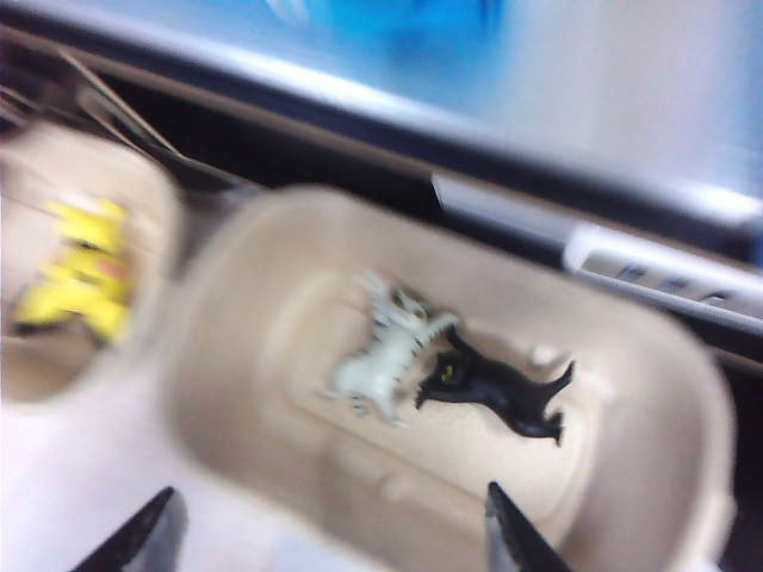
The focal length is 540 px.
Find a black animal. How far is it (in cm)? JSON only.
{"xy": [494, 383], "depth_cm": 21.1}
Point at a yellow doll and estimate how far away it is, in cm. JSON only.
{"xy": [78, 277], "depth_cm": 24.4}
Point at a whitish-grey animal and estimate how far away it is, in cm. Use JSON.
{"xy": [384, 352], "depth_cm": 23.3}
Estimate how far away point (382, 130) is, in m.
0.13
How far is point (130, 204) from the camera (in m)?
0.25
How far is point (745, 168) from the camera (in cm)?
11.2
